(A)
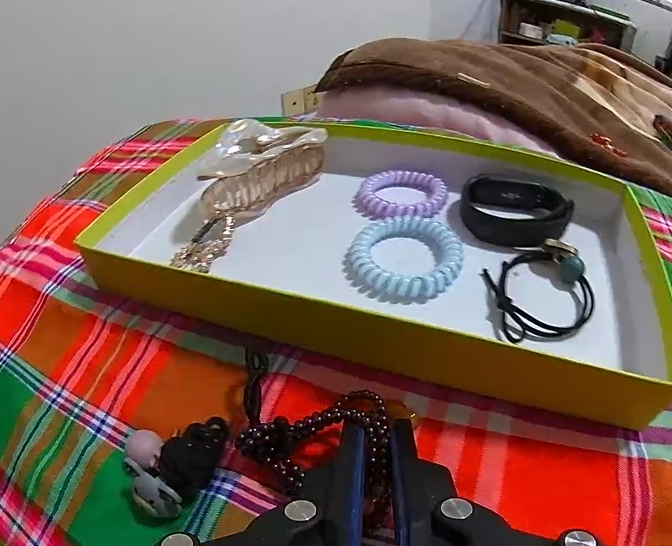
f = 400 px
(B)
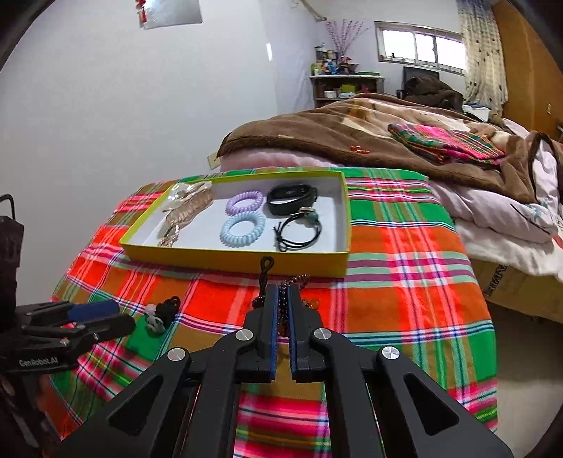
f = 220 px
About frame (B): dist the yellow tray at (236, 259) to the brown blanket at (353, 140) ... 50.4cm
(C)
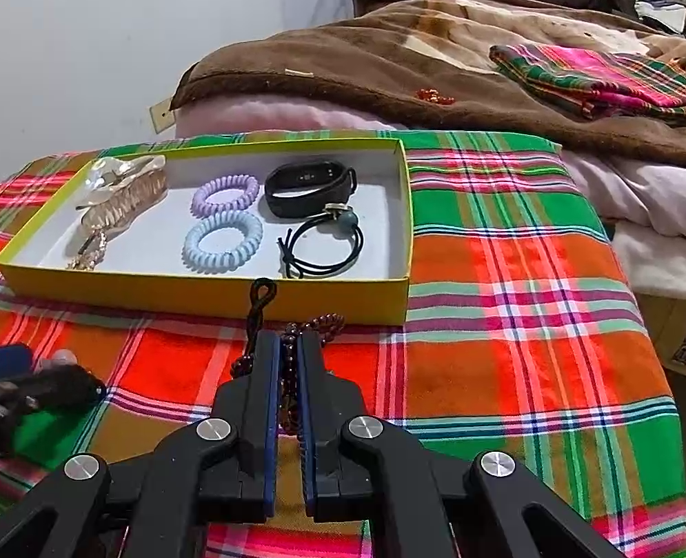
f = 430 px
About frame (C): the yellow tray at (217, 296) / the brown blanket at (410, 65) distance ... 53.8cm
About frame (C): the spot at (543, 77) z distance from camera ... 54.8cm
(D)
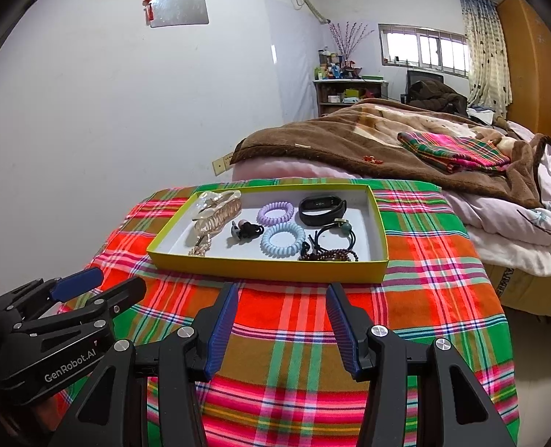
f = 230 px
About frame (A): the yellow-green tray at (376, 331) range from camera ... 12.9cm
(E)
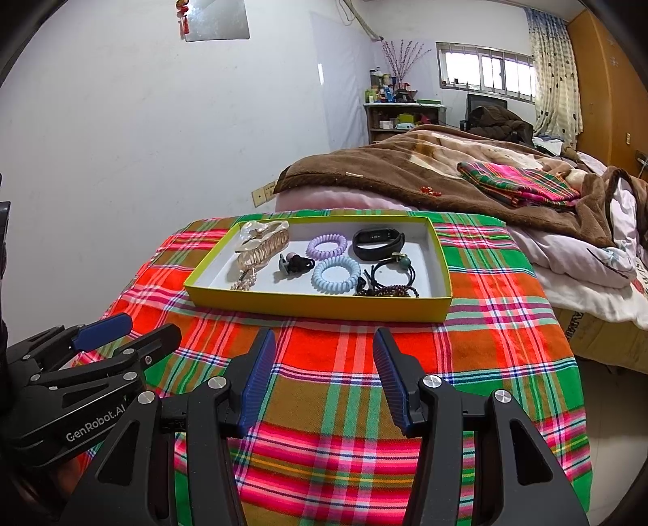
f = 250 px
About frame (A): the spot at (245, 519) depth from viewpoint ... 10.6cm
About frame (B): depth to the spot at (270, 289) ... 11.3cm
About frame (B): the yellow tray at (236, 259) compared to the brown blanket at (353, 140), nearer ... the yellow tray
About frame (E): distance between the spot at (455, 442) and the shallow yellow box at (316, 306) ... 18.0cm
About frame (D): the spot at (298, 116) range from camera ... 190.6cm
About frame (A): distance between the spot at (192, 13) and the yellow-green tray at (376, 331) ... 103.0cm
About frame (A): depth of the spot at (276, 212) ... 23.1cm
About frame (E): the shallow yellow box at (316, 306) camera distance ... 22.3cm
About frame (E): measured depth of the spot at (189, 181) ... 91.6cm
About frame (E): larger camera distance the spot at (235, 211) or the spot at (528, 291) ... the spot at (235, 211)
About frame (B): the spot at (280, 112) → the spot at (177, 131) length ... 99.1cm
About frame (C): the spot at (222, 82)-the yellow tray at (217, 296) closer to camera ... the yellow tray at (217, 296)
